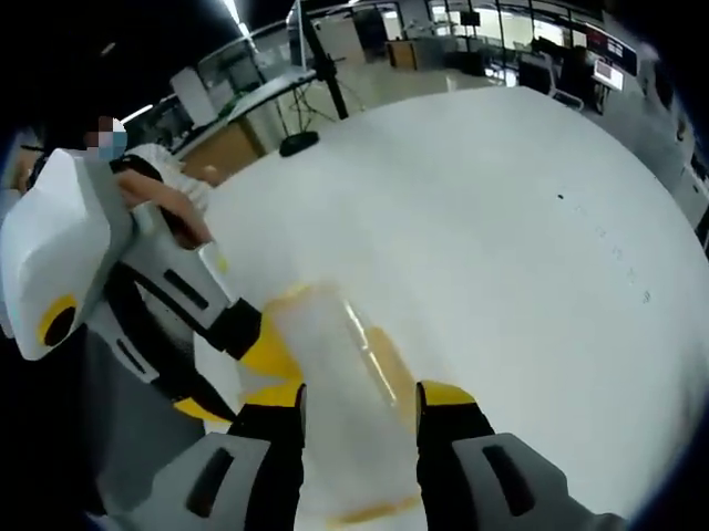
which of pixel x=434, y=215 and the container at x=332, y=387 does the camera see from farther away pixel x=434, y=215
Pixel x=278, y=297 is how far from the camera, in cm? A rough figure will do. 28
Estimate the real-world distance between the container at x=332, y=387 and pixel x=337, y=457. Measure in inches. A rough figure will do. 3
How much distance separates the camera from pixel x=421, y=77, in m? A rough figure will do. 2.77
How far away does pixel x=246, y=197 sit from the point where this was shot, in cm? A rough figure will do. 43
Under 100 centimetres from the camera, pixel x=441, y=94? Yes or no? Yes.
